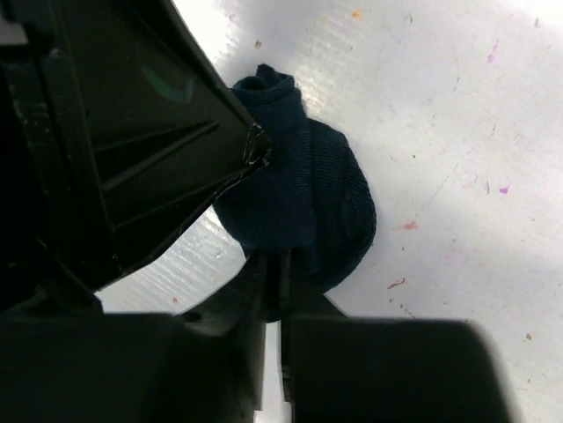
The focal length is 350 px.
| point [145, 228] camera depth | 3.5 inches |
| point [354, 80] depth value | 5.8 inches |
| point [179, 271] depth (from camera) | 6.7 inches |
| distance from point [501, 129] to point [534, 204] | 1.4 inches |
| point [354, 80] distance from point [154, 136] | 3.7 inches |
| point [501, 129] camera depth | 5.6 inches |
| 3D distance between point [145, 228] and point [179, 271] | 3.4 inches |
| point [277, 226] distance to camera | 5.3 inches |
